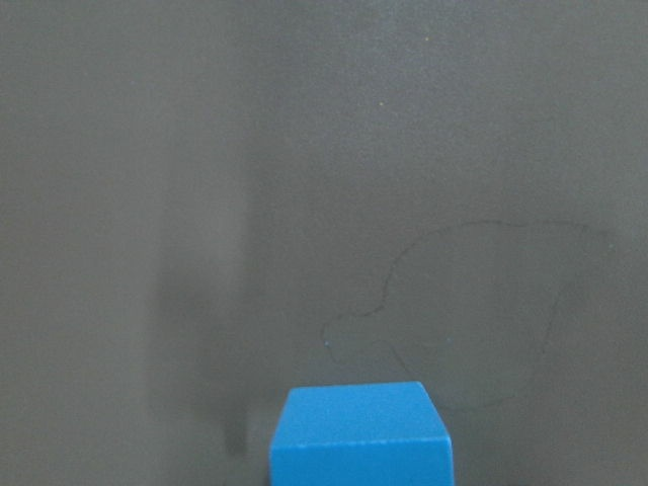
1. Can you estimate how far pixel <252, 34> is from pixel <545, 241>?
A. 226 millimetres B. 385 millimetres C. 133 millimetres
C.
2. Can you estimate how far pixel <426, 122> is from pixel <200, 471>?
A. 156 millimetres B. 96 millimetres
A.
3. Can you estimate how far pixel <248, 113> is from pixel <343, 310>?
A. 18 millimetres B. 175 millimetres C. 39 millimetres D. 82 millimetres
D.
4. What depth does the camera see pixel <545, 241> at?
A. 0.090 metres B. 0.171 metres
B.
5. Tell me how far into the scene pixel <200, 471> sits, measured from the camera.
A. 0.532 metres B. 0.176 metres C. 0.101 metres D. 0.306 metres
B.
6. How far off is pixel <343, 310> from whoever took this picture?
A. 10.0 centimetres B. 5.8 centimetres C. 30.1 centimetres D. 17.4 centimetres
D.
